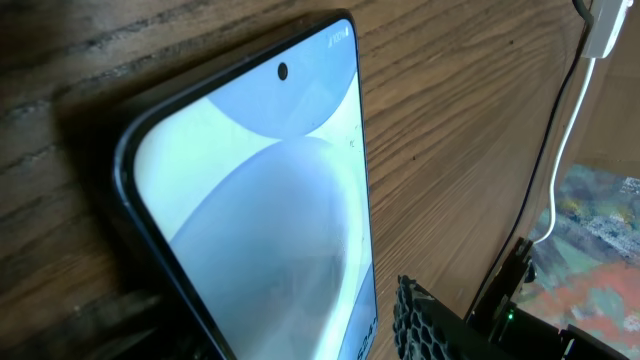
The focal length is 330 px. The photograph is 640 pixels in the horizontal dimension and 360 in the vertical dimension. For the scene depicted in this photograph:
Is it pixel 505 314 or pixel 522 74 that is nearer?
pixel 522 74

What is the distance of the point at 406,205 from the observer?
168mm

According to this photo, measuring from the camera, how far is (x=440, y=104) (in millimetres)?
159

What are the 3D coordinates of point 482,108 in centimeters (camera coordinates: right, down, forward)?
(10.2, -4.5, 20.3)

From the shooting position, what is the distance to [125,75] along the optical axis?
61 millimetres

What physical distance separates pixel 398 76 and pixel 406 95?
0.035ft

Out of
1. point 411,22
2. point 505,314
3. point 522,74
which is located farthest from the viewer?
point 505,314

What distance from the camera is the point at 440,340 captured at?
66 mm

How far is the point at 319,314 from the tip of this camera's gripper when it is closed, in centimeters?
2.2

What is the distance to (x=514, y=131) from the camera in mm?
279

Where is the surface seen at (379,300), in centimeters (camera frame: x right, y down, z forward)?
(3.3, 6.8, 18.4)

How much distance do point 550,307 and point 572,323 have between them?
70 mm

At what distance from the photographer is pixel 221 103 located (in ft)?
0.20

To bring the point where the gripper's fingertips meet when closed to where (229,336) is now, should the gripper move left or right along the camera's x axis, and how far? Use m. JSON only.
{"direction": "left", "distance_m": 0.022}

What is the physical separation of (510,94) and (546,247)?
948 mm

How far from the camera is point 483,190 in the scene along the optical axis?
26.7cm

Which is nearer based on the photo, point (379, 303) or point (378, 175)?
point (378, 175)

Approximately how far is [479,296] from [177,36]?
1.469 feet

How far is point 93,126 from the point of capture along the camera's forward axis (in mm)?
59

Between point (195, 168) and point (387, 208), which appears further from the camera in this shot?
point (387, 208)

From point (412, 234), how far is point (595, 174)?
0.85 metres

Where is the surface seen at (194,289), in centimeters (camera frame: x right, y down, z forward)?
(-2.6, 2.3, 6.7)

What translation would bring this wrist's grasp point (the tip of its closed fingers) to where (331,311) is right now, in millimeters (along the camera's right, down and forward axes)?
(5, 15, 26)

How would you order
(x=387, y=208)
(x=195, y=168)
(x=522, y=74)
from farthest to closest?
(x=522, y=74)
(x=387, y=208)
(x=195, y=168)

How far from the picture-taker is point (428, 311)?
0.07 m

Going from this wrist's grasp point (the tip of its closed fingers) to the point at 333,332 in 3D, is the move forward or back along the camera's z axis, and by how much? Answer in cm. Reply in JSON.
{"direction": "forward", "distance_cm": 3.0}

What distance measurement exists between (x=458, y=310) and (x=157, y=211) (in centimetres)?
37.3
